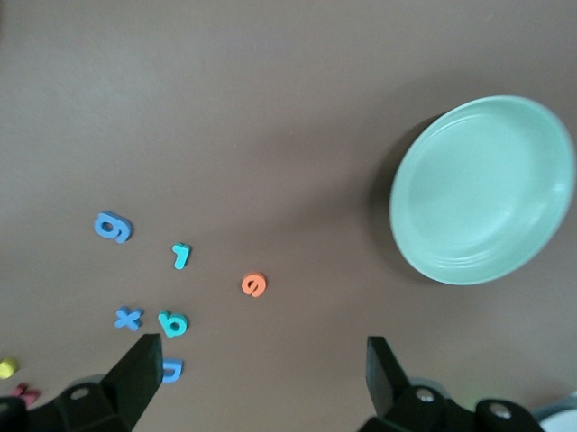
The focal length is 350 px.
From where this photo was taken, how far away is point (290, 358)? In centimetres, please. Digits only. 42.6
Range to point (363, 120)? In centimetres, please. Digits only. 34.1
Estimate the true distance between point (353, 320) and point (382, 192). In centimetres, please. Digits only. 16.0
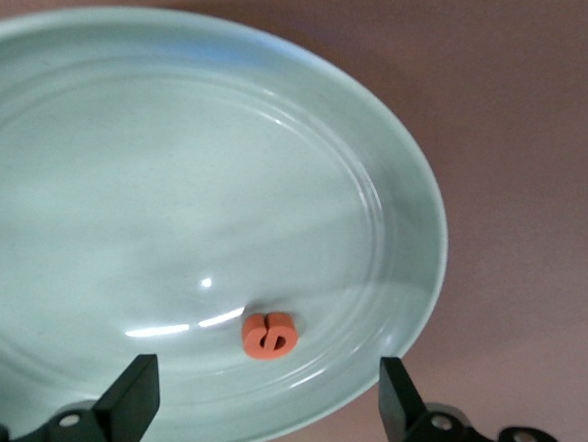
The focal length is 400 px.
From where this photo was taken, how far away is point (472, 224)? In centimetres, please. Digits only. 17.3
Range to point (583, 242)? In centimetres, please. Digits only. 19.1
Estimate the true distance between point (89, 393) and point (256, 99). In centimetres, please. Digits only. 15.5
